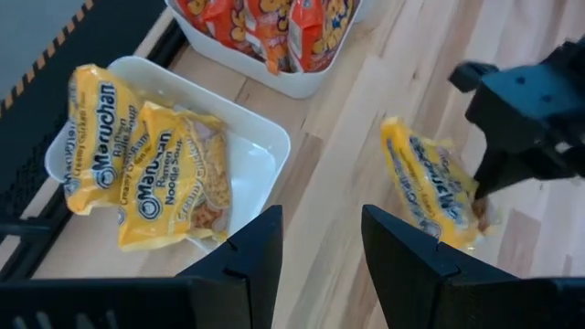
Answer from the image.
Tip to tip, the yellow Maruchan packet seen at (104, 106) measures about 12.0 centimetres.
